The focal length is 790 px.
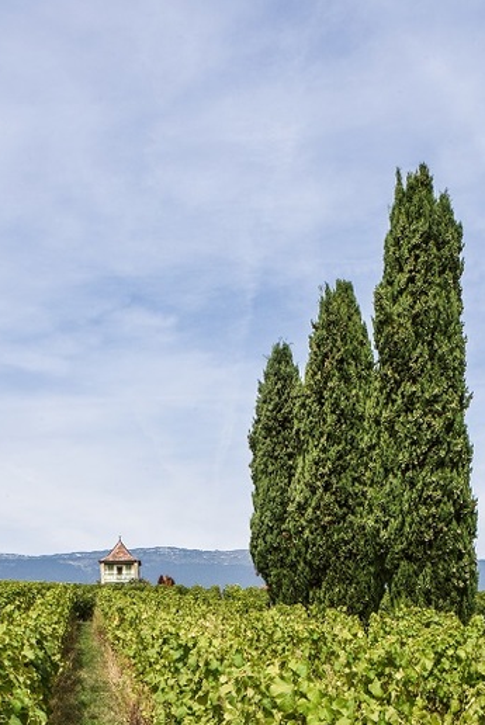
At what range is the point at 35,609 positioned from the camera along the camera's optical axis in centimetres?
1417

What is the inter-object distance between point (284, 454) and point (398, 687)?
70.6 feet

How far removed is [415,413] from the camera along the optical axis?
14176mm

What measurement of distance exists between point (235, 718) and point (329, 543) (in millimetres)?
13649

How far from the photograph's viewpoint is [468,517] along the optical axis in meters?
13.7

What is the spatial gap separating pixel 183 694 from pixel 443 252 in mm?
10948

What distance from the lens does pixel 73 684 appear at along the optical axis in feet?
48.8

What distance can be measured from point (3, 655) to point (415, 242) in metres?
11.4

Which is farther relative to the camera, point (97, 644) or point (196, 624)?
point (97, 644)

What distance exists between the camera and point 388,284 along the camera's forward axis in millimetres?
15356

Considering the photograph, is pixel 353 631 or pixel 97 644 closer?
pixel 353 631

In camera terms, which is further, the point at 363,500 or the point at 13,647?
the point at 363,500

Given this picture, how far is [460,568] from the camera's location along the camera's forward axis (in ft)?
43.9

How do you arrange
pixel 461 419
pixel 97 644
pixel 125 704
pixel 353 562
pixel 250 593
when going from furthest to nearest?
pixel 250 593 > pixel 97 644 > pixel 353 562 > pixel 461 419 > pixel 125 704

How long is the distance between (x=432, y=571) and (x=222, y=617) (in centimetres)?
405

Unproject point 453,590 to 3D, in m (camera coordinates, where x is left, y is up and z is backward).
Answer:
(-3.69, -3.98, -13.32)

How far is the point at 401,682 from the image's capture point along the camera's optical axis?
5.08 m

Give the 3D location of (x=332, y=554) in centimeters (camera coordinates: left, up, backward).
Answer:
(-206, -439, -1768)

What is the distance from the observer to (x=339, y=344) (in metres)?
19.4

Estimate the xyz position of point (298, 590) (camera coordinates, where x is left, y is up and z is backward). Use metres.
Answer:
(-1.36, -5.53, -18.63)

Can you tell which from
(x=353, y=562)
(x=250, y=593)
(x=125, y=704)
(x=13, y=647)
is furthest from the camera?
(x=250, y=593)

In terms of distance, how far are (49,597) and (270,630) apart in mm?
11872

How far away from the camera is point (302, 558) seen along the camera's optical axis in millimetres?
18196
